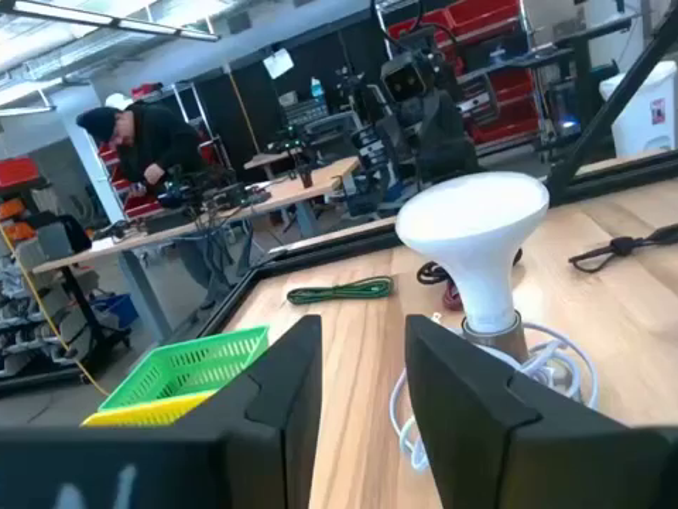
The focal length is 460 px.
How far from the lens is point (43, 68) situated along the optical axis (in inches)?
171.60

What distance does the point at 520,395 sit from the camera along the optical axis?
0.068 metres

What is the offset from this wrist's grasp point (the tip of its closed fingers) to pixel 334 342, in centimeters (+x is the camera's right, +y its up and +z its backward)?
(-1.3, -8.1, -41.7)

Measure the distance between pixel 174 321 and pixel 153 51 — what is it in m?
2.935

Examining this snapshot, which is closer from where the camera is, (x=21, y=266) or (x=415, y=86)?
(x=415, y=86)

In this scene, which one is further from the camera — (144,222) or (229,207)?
(144,222)

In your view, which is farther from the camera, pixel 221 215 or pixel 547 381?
pixel 221 215

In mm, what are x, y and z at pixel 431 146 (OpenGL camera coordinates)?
(103, 121, -519)

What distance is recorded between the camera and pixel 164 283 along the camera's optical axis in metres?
3.983

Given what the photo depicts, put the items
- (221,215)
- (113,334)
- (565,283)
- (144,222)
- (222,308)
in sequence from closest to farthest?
1. (565,283)
2. (222,308)
3. (221,215)
4. (144,222)
5. (113,334)

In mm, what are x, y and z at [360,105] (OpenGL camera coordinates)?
(185, 1286, -3968)

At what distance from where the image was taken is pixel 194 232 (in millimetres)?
2136

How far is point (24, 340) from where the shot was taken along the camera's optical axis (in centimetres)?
277.0

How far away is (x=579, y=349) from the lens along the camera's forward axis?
36.9 centimetres

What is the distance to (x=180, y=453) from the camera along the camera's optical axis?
1.37 inches

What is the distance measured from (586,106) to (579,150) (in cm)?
321.9

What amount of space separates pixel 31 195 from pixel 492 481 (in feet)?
10.256

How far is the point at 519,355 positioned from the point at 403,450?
11.1 cm

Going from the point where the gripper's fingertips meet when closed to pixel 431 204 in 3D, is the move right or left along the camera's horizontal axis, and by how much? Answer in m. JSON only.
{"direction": "right", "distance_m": 0.052}

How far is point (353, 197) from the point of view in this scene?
6.900 ft

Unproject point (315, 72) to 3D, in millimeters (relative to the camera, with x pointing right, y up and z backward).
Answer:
(-229, 1749, -4411)

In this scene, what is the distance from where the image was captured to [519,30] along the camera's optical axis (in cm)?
376.7

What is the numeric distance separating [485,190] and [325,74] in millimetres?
4458

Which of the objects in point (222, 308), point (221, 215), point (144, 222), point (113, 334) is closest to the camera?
point (222, 308)

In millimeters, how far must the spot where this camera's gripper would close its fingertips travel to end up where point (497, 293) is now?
201

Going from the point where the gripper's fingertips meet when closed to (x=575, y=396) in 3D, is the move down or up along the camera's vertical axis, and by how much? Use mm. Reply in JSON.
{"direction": "down", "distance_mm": 72}

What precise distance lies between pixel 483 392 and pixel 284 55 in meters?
4.776
